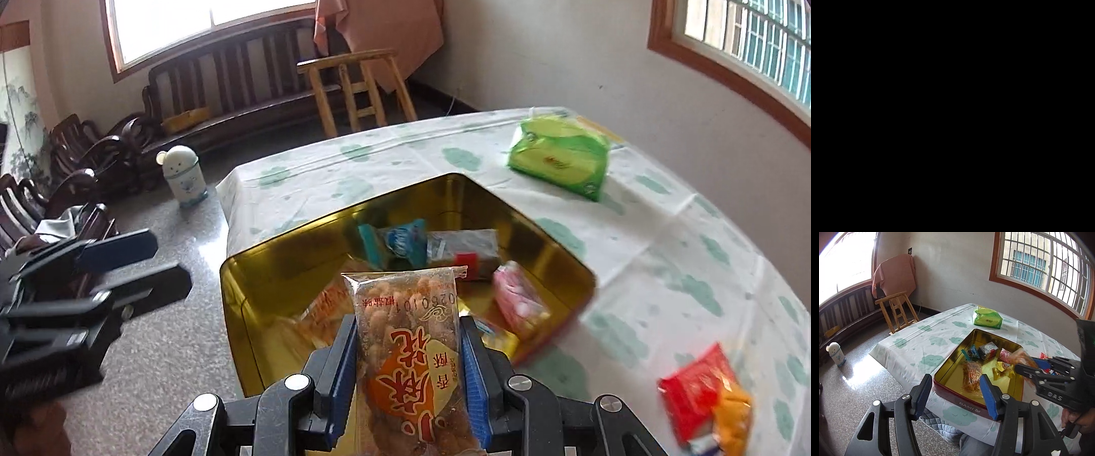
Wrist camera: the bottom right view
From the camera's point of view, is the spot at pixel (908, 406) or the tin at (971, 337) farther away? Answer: tin at (971, 337)
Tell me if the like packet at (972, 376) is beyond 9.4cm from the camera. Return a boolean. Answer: True
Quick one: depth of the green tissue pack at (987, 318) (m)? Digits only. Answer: 0.455
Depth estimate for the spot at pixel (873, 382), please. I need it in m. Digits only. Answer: 0.795
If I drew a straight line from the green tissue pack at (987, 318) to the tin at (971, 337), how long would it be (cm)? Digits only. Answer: 18.4
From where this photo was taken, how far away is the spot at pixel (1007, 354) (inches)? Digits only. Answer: 11.2
